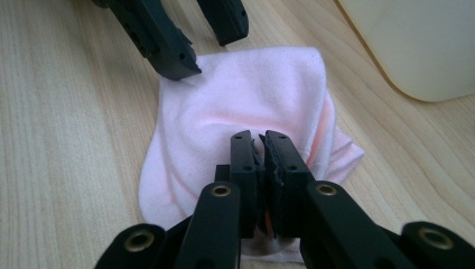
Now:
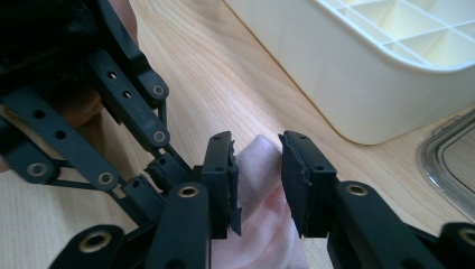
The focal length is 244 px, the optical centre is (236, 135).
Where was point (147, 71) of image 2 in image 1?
moved
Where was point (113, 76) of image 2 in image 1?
moved
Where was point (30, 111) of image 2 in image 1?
moved
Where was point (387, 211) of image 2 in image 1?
on the gripper
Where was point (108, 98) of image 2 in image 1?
moved
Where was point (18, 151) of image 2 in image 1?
moved
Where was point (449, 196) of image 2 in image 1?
out of view
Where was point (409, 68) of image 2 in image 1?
out of view
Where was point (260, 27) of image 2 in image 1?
out of view
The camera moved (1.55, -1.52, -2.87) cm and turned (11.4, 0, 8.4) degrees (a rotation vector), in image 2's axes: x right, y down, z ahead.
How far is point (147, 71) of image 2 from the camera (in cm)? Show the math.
Same point in image 1: it moved, so can't triangulate
Depth ≈ 11.5 cm
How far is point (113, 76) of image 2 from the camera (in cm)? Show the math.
Same point in image 1: it moved, so can't triangulate
Depth ≈ 10.8 cm
